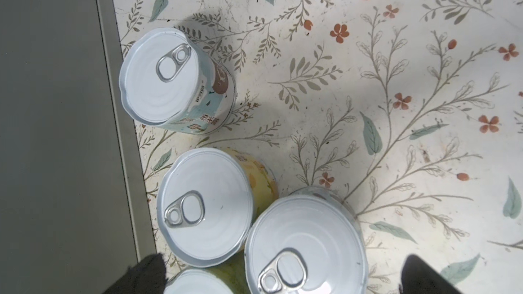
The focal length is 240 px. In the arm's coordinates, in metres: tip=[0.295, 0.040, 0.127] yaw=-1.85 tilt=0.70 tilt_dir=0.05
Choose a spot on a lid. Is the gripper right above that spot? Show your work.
Lid: at (205, 208)
Where the gripper would land: (304, 235)
Error right in the picture ≈ -0.069 m
Error up in the picture ≈ 0.013 m
Picture right, in the arm's axes = (cos(yaw), sin(yaw)) = (cos(-1.85), sin(-1.85)) = (-0.276, -0.961)
Picture up, in the arm's axes = (-sin(yaw), cos(yaw)) = (0.961, -0.276)
Move = error right * picture right + error up * picture up = -0.069 * (-0.276, -0.961) + 0.013 * (0.961, -0.276) = (0.032, 0.063) m
Goal = tip + move = (0.295, 0.040) + (0.032, 0.063) = (0.327, 0.103) m
Length of the move = sqrt(0.032^2 + 0.063^2) = 0.071 m
Lined up (within 0.02 m)? 0.071 >= 0.02, so no
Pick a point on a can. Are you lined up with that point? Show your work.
Can: at (176, 88)
Where the gripper would land: (304, 235)
Error right in the picture ≈ -0.097 m
Error up in the picture ≈ 0.097 m
Picture right, in the arm's axes = (cos(yaw), sin(yaw)) = (cos(-1.85), sin(-1.85)) = (-0.276, -0.961)
Picture up, in the arm's axes = (-sin(yaw), cos(yaw)) = (0.961, -0.276)
Move = error right * picture right + error up * picture up = -0.097 * (-0.276, -0.961) + 0.097 * (0.961, -0.276) = (0.120, 0.066) m
Goal = tip + move = (0.295, 0.040) + (0.120, 0.066) = (0.415, 0.106) m
Length of the move = sqrt(0.120^2 + 0.066^2) = 0.137 m
Lined up (within 0.02 m)? 0.137 >= 0.02, so no
